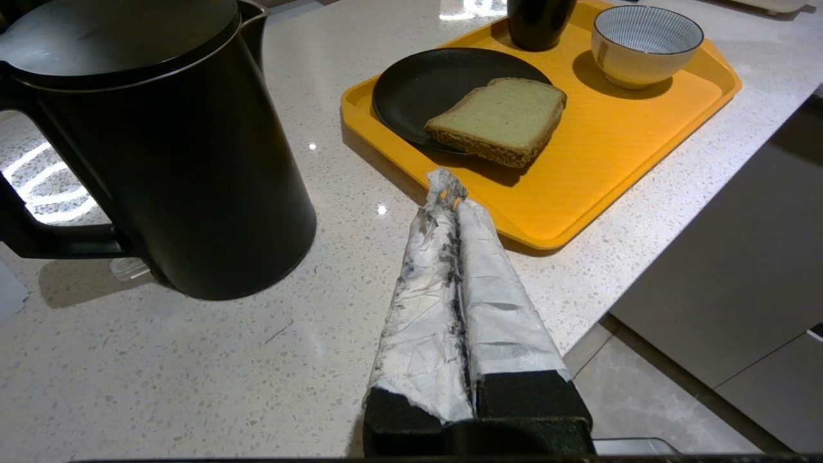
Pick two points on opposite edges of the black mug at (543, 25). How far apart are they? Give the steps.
Actual size ≈ 7.1 cm
Edge pixels: (508, 25), (565, 25)
Size in the image = 565 − 508 = 57 px
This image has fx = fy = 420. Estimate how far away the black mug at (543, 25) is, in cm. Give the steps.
Distance = focal length × actual size ÷ size in the image = 420 × 7.1 ÷ 57 = 52.3 cm
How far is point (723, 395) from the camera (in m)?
0.977
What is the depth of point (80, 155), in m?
0.226
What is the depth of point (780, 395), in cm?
86.0
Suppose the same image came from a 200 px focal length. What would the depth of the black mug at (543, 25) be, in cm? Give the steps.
Distance = focal length × actual size ÷ size in the image = 200 × 7.1 ÷ 57 = 24.9 cm
